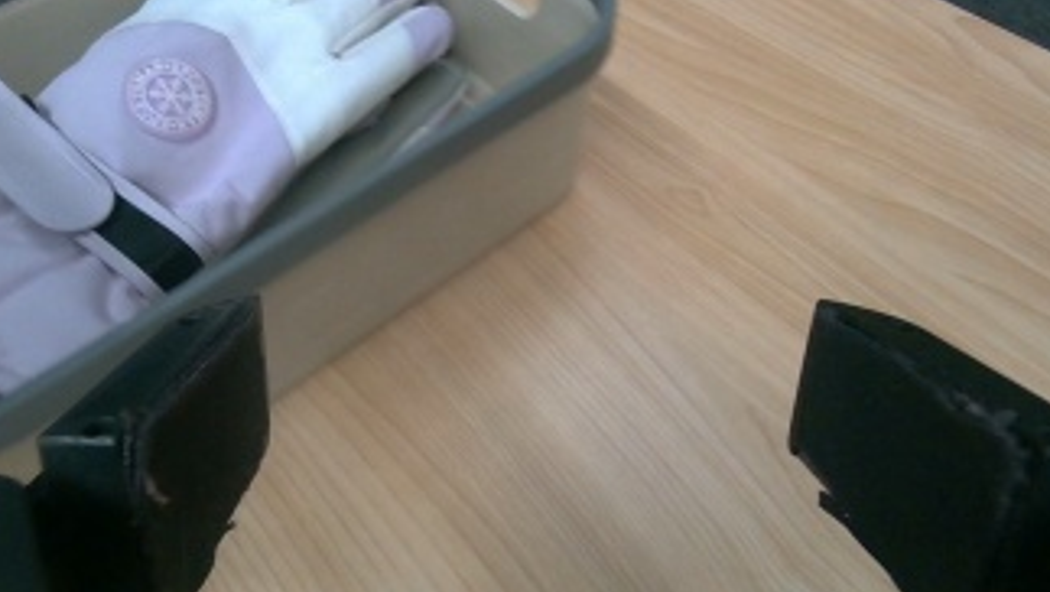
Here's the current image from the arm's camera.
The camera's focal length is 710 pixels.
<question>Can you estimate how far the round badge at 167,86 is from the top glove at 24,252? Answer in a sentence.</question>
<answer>The actual distance between the top glove at 24,252 and the round badge at 167,86 is close to 7.3 centimetres.</answer>
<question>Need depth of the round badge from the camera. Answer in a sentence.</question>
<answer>The distance from the camera to the round badge is 24.5 centimetres.</answer>
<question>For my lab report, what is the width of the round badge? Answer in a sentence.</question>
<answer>The width of the round badge is 2.8 centimetres.</answer>
